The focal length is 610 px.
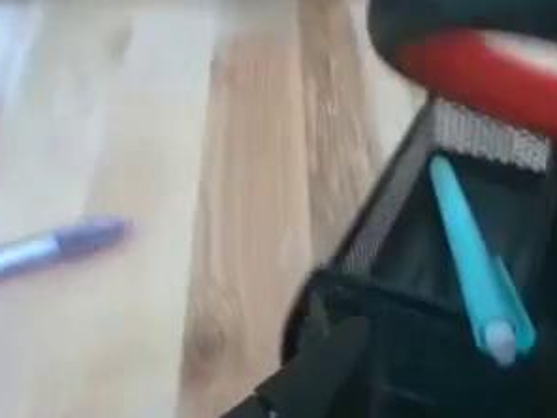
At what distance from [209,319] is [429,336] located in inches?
3.44

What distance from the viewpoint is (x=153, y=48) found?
1.084 ft

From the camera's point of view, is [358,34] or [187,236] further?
[358,34]

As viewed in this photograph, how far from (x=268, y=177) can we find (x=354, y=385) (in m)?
0.17

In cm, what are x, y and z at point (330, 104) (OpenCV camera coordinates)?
(2.4, -4.7, 28.0)

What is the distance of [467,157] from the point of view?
0.22 m

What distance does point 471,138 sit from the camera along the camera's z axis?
219mm

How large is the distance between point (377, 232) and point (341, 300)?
1.77 inches

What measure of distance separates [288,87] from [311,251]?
0.10 meters

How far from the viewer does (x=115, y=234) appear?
24.1 centimetres

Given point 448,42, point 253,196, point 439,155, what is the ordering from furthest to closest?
point 253,196
point 439,155
point 448,42

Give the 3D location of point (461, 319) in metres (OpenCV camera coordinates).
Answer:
(0.042, 0.025, 0.136)

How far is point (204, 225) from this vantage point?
23.9cm

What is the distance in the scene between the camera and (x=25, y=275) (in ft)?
0.77

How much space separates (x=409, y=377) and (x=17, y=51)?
275 millimetres

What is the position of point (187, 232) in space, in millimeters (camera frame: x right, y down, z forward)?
(-32, 9, 237)

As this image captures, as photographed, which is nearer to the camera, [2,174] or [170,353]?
[170,353]

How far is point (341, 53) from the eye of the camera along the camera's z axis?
1.008ft

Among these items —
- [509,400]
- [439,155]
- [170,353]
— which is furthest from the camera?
[439,155]

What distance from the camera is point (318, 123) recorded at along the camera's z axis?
27.2 centimetres

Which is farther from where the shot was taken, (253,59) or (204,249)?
(253,59)

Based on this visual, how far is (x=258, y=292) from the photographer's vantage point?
213 mm

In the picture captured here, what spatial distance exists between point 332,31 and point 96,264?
0.561 feet
